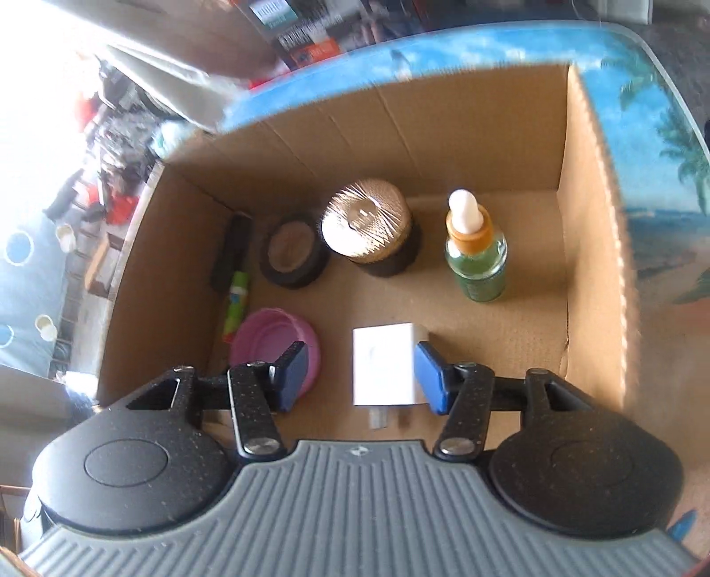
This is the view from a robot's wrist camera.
What is the depth value of the spot at pixel column 327, row 347?
=> The camera is separated from the spot at pixel column 327, row 347 by 248 mm.
Can you tell how much farther the camera is from the spot at pixel column 131, row 171 than from the spot at pixel column 614, row 146?
=> Seen from the camera, the spot at pixel column 131, row 171 lies further off than the spot at pixel column 614, row 146 by about 1385 mm.
distance camera the spot at pixel column 522, row 170
=> From where the picture was taken, the spot at pixel column 522, row 170 is about 199 mm away.
For the spot at pixel column 362, row 222 and the spot at pixel column 97, row 186, whose distance to the camera is larger?
=> Between the spot at pixel column 362, row 222 and the spot at pixel column 97, row 186, the one lying at greater depth is the spot at pixel column 97, row 186.
